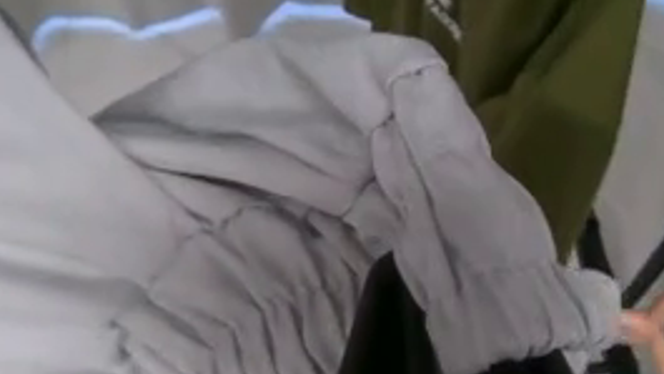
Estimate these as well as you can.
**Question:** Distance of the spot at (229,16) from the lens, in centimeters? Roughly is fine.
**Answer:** 148 cm.

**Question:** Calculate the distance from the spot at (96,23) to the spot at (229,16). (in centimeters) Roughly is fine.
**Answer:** 26 cm.

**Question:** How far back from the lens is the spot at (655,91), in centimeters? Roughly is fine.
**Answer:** 145 cm.

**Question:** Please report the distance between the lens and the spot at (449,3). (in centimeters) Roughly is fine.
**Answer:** 53 cm.

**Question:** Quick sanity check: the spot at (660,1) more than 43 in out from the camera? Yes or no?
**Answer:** Yes.

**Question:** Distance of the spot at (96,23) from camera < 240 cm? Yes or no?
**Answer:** Yes.

